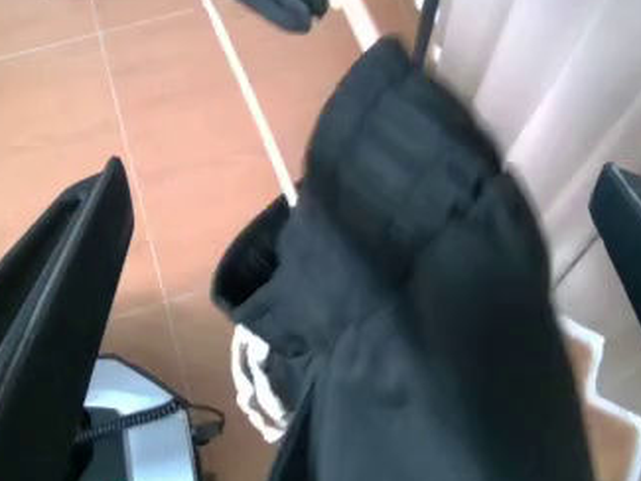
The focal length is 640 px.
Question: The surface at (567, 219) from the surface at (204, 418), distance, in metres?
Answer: 0.767 metres

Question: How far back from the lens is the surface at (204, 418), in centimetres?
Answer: 107.9 centimetres

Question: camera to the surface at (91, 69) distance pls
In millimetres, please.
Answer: 1645 millimetres

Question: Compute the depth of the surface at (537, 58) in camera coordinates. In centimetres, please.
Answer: 116.6 centimetres

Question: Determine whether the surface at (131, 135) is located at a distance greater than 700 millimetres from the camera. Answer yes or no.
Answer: Yes

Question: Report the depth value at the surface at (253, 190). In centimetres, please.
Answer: 153.3 centimetres

